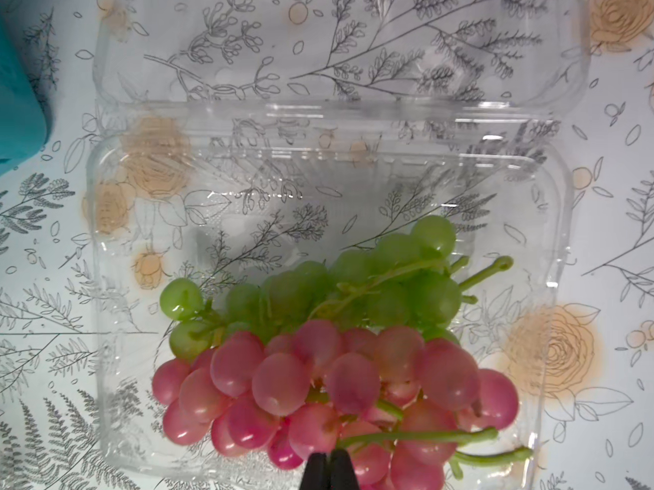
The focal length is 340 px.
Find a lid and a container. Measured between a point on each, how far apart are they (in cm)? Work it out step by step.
Lid: pixel (214, 47), depth ~ 16.7 cm
Container: pixel (284, 144), depth ~ 16.9 cm
Offset in the image plane ~ 5.6 cm
Depth offset = 16.9 - 16.7 = 0.2 cm
Straight-line distance = sqrt(offset in the image plane**2 + depth offset**2) = sqrt(5.6**2 + 0.2**2) = 5.6 cm
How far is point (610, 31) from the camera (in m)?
0.144
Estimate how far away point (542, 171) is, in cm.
15.5
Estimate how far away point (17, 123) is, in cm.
16.0
